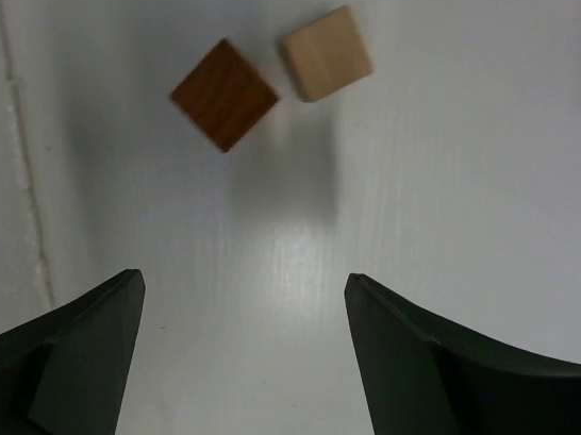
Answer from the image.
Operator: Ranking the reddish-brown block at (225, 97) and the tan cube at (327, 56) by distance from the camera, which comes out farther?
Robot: tan cube
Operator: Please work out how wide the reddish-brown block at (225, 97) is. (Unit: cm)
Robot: 2.9
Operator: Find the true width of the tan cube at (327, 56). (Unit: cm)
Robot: 3.1
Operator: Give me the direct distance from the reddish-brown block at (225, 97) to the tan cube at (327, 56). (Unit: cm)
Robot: 5.3
